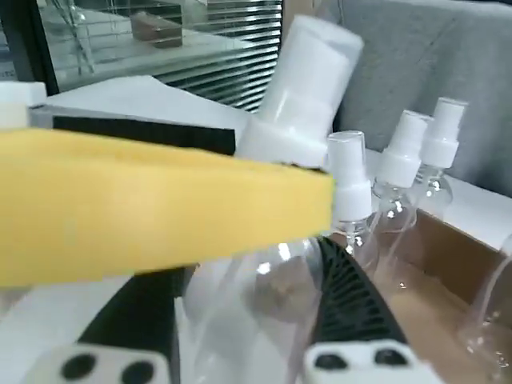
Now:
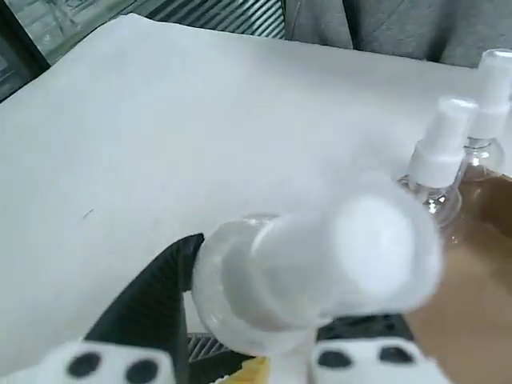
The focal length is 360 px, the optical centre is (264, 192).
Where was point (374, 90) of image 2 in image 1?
hidden
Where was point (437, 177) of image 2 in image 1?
[395, 173]
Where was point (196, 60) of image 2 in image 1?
[194, 117]
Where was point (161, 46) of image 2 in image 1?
[165, 102]
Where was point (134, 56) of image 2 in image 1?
[139, 104]
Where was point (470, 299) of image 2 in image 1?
[416, 338]
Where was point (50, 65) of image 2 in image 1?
[57, 92]
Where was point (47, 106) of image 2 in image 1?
hidden
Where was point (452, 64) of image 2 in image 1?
hidden
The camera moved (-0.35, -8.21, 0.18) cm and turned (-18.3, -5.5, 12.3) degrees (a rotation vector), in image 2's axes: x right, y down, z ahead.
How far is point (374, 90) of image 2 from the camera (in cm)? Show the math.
In image 1: hidden, so can't triangulate
Estimated depth ≈ 40.7 cm
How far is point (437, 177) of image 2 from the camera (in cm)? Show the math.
In image 1: (395, 173)
Lens distortion: small
With the camera's turn undone = (395, 173) rotated by (18.3, 5.5, -12.3) degrees = (428, 12)
Shift in y = 12 − 177 = -165 px
Pixels from centre = 12 − 192 = -180 px
Depth = (focal length × move down − pixels from centre × move ahead) ÷ shift = (360 × (-8.21) − (-180) × 0.18) ÷ (-165) = (-2955.6 − (-32.4)) ÷ (-165) = -2923.2 ÷ (-165) = 17.7 cm
